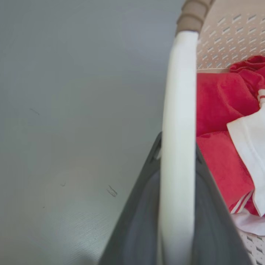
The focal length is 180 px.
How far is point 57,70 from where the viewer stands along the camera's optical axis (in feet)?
1.164

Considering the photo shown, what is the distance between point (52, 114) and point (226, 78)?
304 mm

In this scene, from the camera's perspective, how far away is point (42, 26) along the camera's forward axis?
354 mm

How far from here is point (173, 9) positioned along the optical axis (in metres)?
0.378

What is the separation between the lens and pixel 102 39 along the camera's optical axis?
0.363 m

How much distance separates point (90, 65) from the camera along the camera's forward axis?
0.360 metres

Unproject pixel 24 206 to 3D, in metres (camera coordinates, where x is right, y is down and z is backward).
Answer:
(-0.183, 0.126, -0.343)

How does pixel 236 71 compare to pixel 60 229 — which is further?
pixel 60 229

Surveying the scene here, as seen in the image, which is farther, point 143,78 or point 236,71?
point 143,78

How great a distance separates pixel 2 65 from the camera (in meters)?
0.347

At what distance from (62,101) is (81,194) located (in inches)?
6.85

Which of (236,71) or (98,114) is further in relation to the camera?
(98,114)

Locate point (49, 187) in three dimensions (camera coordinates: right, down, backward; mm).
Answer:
(-143, 97, -348)

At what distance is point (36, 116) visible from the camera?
0.350m

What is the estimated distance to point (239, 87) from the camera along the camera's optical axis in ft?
0.479

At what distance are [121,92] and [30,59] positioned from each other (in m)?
0.168

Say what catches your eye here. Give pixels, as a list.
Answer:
- white handle (178, 73)

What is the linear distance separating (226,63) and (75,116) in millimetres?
276
